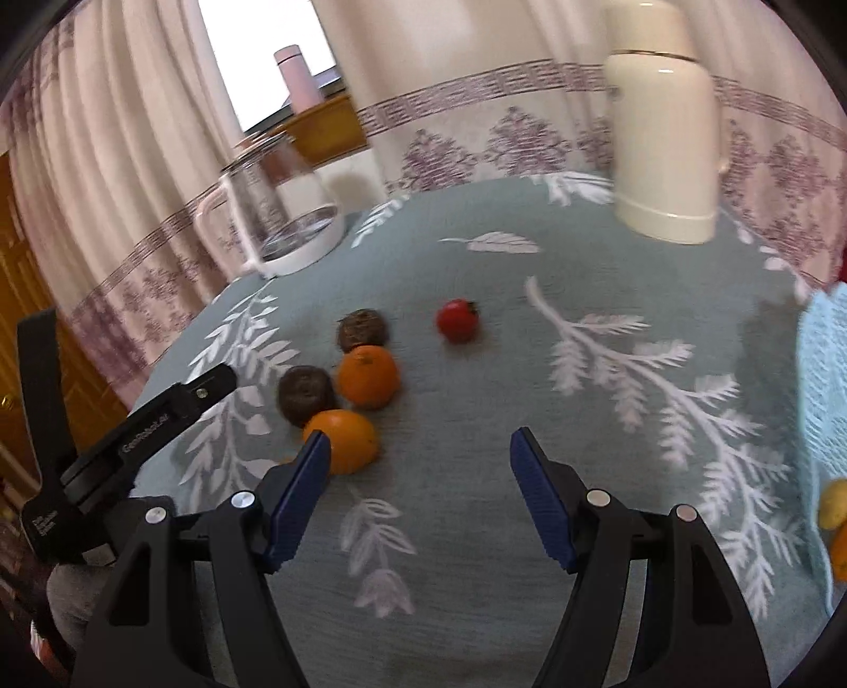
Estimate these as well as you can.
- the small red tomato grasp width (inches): 1.2
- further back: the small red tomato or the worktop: small red tomato
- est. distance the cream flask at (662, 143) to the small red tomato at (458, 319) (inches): 9.7
